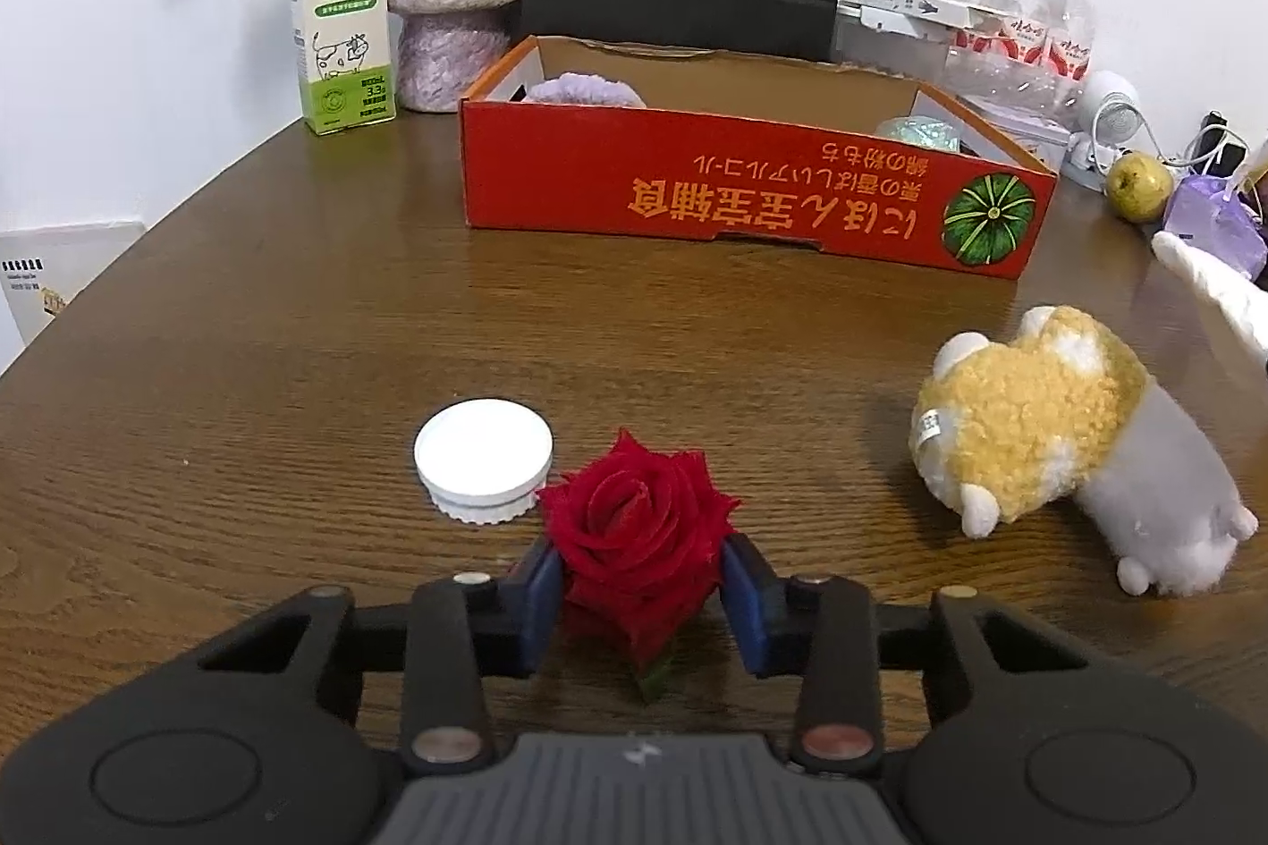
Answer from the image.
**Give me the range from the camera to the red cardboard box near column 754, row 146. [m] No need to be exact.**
about 0.30 meters

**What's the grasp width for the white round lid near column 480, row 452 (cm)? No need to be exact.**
about 4 centimeters

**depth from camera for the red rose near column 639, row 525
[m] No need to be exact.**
about 0.15 meters

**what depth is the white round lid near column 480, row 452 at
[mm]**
about 186 millimeters

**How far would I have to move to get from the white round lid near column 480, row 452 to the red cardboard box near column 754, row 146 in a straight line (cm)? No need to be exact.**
about 20 centimeters

